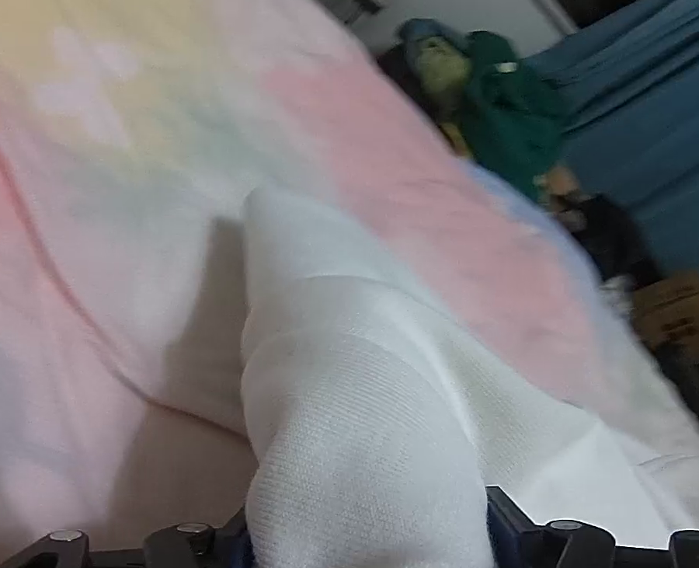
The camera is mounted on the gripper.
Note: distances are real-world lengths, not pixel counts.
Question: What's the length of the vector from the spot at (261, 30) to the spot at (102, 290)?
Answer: 323 millimetres.

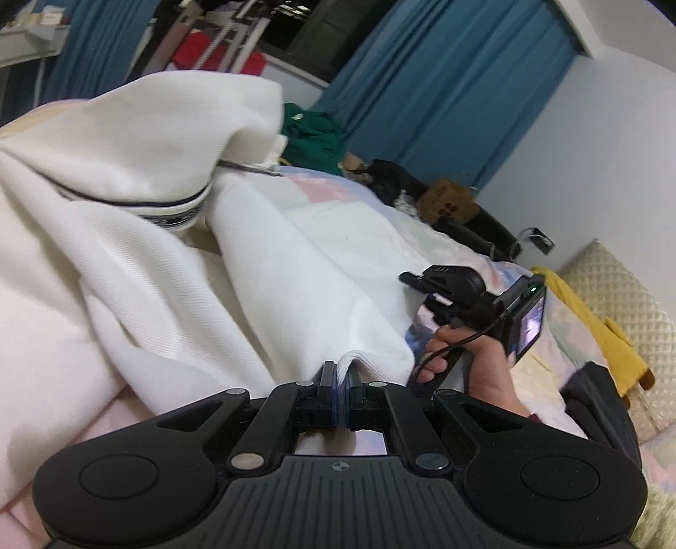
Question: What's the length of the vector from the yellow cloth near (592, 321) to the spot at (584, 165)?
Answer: 1035 millimetres.

